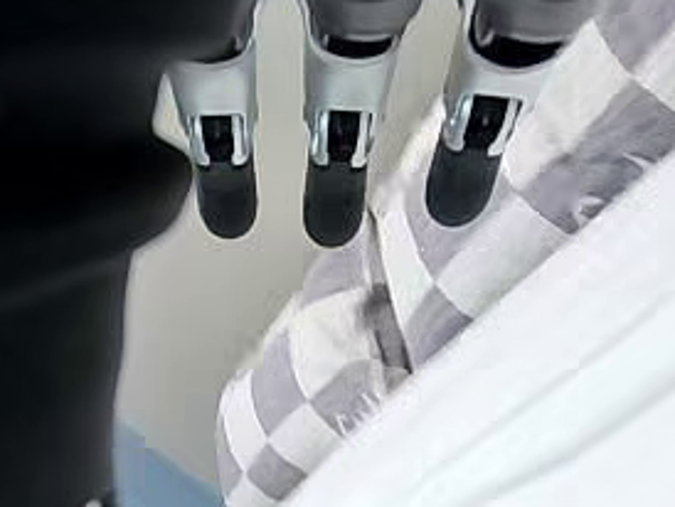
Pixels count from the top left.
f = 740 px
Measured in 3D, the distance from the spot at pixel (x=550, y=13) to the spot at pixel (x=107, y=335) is 8 cm.
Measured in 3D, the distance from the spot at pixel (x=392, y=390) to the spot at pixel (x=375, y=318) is 9 cm.
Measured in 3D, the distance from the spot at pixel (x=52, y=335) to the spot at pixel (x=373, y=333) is 84 cm.
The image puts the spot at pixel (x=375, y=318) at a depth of 89 cm.
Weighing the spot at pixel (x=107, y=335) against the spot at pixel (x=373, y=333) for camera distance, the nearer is the spot at pixel (x=107, y=335).
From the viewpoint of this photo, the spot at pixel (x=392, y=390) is 87 cm away.
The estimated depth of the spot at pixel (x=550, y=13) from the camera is 11 cm.
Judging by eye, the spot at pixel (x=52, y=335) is 6 cm from the camera.
